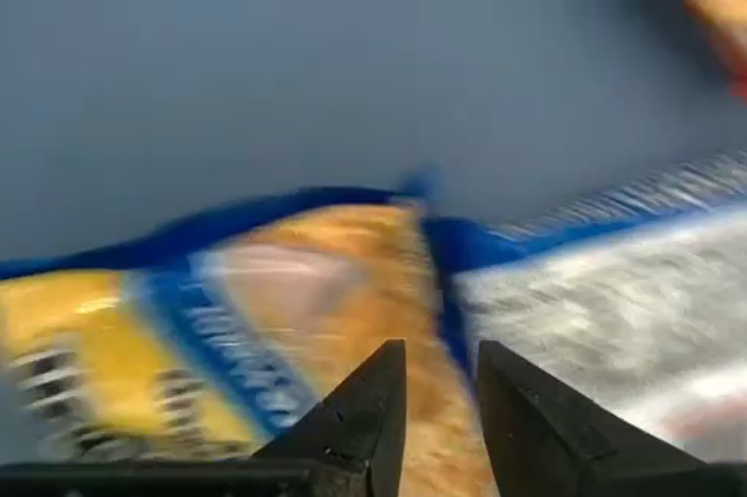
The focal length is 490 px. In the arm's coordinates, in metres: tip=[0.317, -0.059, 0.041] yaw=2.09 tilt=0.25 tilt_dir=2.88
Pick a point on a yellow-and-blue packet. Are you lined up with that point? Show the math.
Yellow-and-blue packet: at (214, 347)
Spot straight below the gripper: (424, 336)
Error right in the image: about -0.052 m
Error up in the image: about 0.001 m
Image right, in the arm's axes = (cos(yaw), sin(yaw)) = (cos(2.09), sin(2.09)) = (-0.496, 0.868)
Image up, in the arm's axes = (-sin(yaw), cos(yaw)) = (-0.868, -0.496)
Move = error right * image right + error up * image up = -0.052 * (-0.496, 0.868) + 0.001 * (-0.868, -0.496) = (0.025, -0.046) m
New position = tip + move = (0.317, -0.059) + (0.025, -0.046) = (0.342, -0.105) m
Distance to move = sqrt(0.025^2 + (-0.046)^2) = 0.052 m
Lined up (within 0.02 m)? 0.052 >= 0.02, so no
